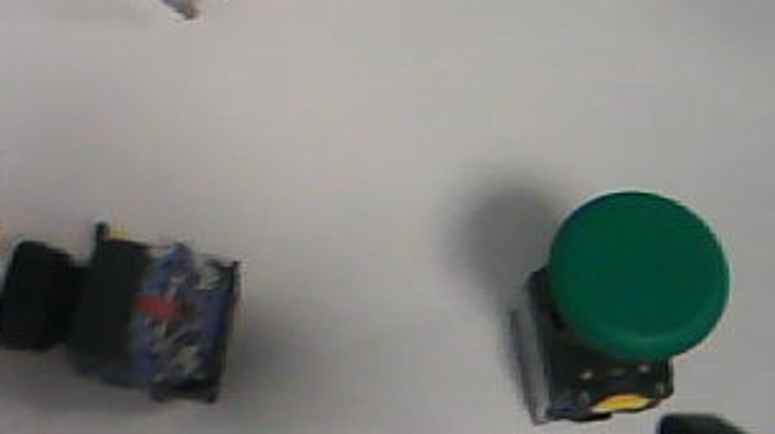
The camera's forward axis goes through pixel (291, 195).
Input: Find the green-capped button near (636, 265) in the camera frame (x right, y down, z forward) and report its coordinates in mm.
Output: (75, 15, 270)
